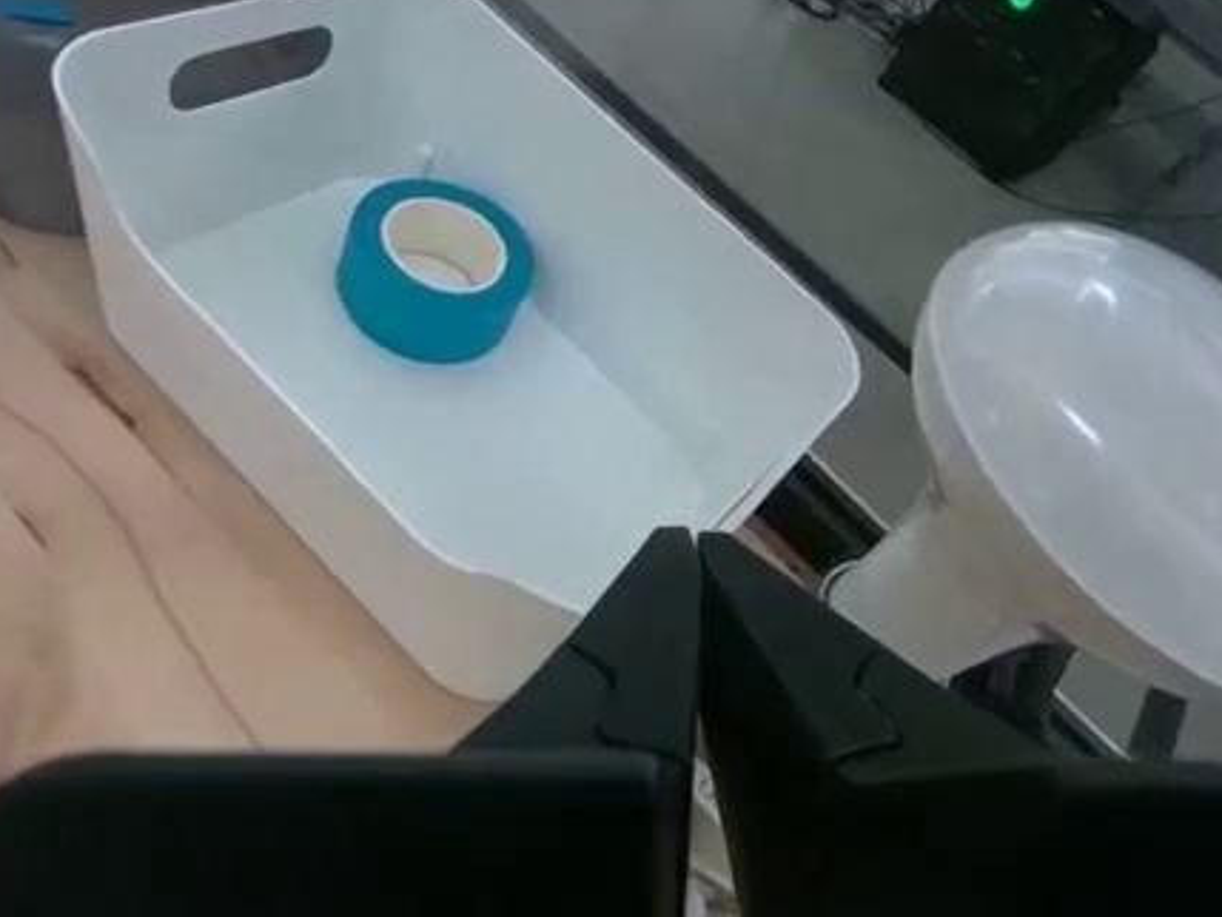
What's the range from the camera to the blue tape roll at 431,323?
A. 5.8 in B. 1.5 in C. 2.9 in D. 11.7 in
D
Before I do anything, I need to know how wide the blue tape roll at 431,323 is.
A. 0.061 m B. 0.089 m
A
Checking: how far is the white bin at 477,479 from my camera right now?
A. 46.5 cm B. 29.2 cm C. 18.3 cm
B
